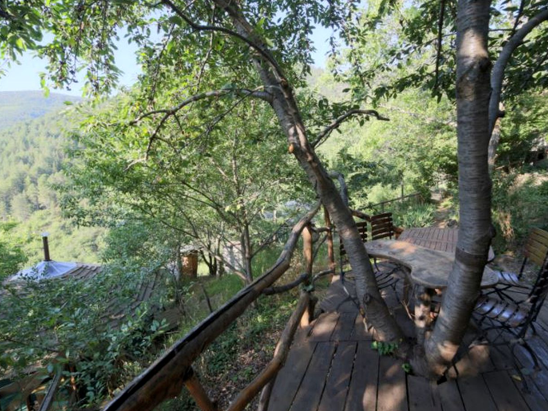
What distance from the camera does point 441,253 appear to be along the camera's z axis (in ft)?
8.42

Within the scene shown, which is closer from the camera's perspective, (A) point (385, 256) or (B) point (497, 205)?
(A) point (385, 256)

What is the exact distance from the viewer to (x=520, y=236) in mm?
5724

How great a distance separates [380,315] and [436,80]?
2.06 meters

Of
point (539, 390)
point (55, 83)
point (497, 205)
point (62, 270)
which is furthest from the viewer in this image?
point (62, 270)

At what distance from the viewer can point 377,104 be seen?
300cm

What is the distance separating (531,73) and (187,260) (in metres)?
12.3

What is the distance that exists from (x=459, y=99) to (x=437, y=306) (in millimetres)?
1872

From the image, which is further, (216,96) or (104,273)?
(104,273)

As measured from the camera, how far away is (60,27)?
7.43 feet

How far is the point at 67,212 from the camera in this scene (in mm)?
6118

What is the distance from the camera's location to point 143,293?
292 inches

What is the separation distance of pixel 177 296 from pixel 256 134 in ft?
17.0

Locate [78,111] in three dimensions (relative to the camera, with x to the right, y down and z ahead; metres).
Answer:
(-2.44, -1.17, 3.47)

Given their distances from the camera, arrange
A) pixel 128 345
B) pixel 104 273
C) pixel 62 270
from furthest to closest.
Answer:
pixel 62 270 > pixel 104 273 > pixel 128 345

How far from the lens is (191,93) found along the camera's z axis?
3.27 m

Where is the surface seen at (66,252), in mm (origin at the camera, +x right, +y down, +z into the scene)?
(-33608, 7669, 44735)

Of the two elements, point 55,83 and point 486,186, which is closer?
point 486,186

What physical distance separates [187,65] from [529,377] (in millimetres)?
4196

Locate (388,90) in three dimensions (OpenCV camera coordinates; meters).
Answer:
(1.28, -1.29, 3.34)

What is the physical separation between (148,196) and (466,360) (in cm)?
518

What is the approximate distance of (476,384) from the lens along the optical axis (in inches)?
78.1

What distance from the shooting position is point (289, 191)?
234 inches
